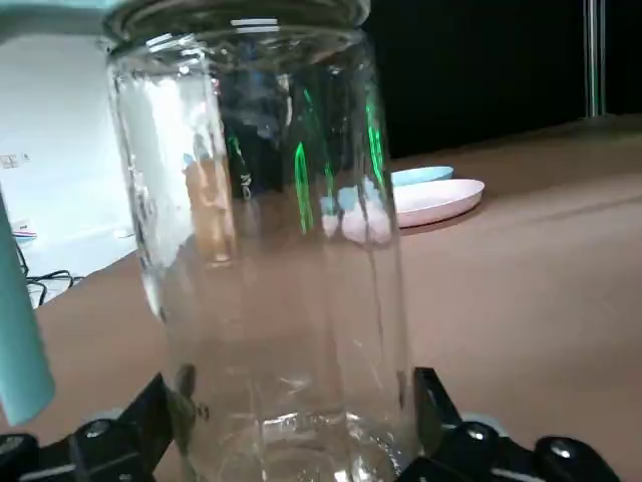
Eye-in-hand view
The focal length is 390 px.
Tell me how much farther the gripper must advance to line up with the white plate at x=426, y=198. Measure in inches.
approximately 16.2 in
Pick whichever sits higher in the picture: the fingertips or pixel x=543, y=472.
the fingertips
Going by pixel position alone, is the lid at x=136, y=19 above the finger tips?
yes
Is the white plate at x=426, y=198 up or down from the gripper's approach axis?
up
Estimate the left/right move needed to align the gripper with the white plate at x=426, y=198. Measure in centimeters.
right: 14.9 cm
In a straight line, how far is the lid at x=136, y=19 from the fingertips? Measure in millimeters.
approximately 129 mm
